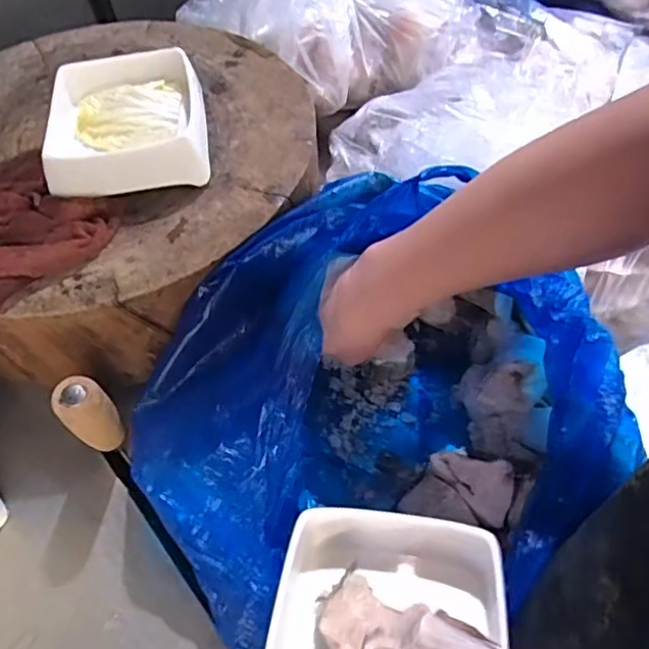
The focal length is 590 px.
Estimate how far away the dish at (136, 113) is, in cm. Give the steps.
Edge pixels: (43, 138), (208, 138)
Real span ≈ 14.5 cm
Apparent span = 208 − 43 = 165 px
Depth = focal length × real span / apparent span = 590 × 14.5 / 165 = 51.8 cm
